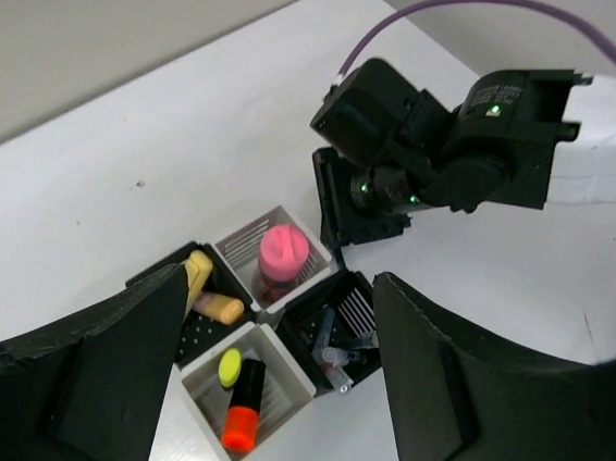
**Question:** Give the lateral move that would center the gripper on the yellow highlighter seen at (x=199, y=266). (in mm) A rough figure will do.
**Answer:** 77 millimetres left

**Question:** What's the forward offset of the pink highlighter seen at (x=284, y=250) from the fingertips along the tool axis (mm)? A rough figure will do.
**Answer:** 130 millimetres

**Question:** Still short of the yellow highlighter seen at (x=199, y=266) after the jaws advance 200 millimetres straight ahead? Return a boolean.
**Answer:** False

